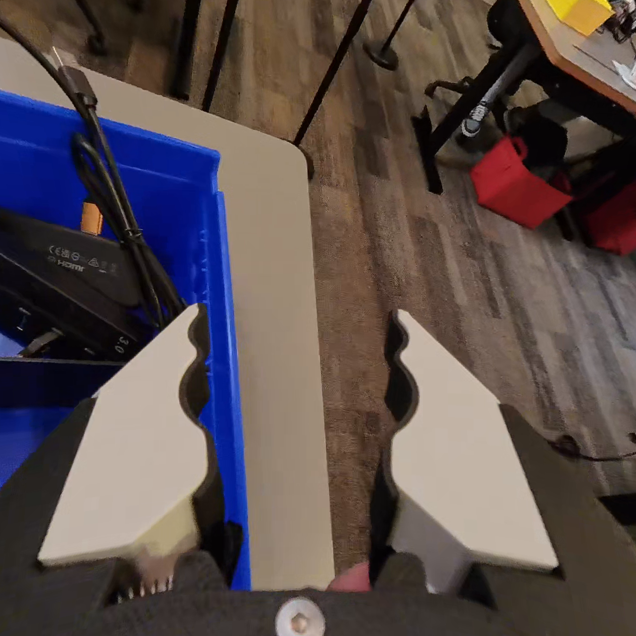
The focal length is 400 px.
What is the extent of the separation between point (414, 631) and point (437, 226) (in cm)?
209.6

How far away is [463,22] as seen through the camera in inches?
143.54

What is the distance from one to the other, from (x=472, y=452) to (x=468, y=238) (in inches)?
85.03

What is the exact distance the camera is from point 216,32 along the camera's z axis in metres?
1.972

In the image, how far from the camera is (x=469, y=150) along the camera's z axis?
2.557 metres

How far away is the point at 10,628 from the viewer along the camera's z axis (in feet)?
0.154

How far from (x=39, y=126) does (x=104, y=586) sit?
0.265 m

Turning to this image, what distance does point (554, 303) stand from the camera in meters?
2.153

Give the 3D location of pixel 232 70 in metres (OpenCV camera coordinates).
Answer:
(-0.390, -1.091, 1.882)

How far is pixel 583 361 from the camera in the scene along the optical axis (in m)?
2.015

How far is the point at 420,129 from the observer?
93.72 inches

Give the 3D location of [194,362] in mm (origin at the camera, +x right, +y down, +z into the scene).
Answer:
(-32, 12, 100)

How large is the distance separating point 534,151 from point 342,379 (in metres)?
1.711

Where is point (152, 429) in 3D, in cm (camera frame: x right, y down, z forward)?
(-3.4, 2.3, 7.9)

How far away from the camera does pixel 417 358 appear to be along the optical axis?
106 millimetres

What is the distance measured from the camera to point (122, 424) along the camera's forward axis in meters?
0.080
